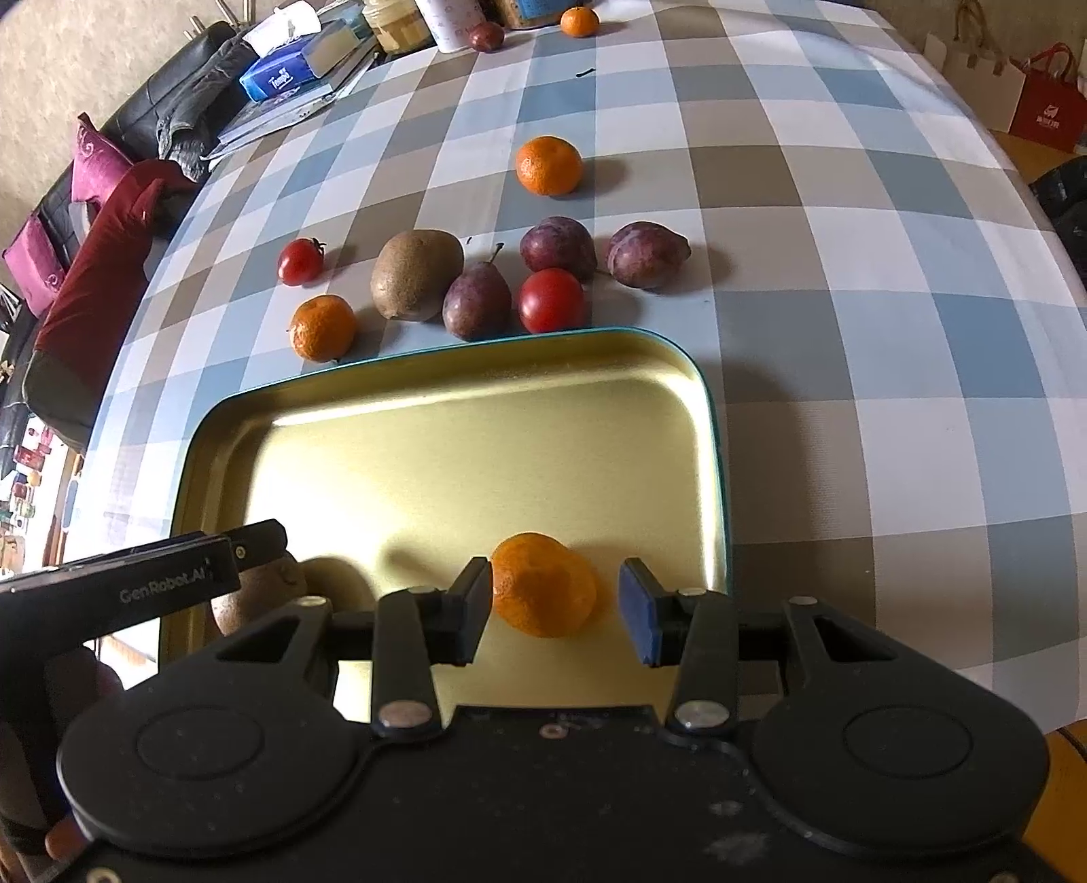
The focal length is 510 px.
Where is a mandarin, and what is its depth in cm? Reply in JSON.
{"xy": [543, 584], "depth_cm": 17.8}
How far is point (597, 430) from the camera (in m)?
0.236
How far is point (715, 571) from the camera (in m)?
0.200
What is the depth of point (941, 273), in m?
0.220
